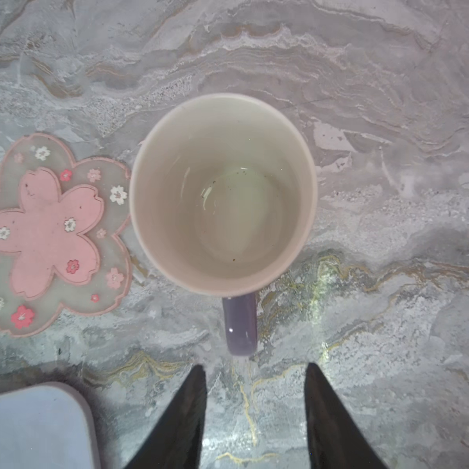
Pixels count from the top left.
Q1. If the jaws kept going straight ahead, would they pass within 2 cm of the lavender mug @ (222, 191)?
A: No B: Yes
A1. A

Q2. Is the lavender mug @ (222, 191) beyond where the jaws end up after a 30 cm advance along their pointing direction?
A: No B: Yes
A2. A

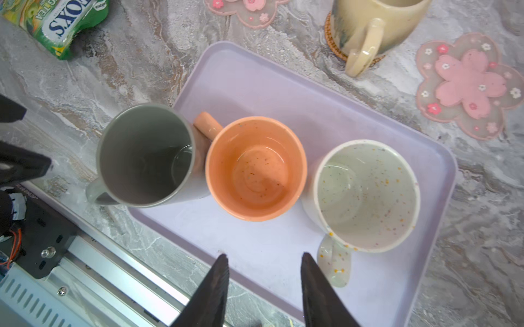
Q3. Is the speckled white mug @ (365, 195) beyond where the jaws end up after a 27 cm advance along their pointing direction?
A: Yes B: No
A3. B

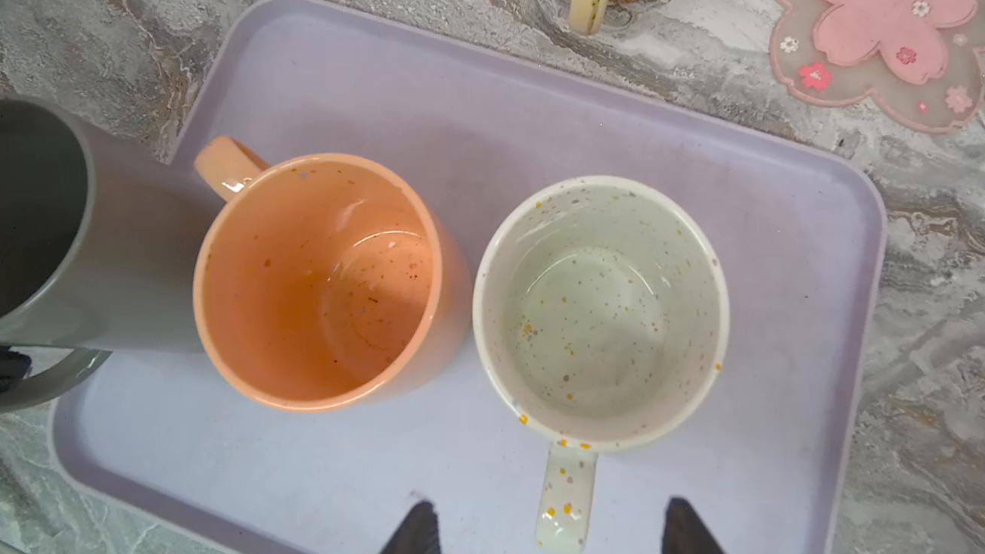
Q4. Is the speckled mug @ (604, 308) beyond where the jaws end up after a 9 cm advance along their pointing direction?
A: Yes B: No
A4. A

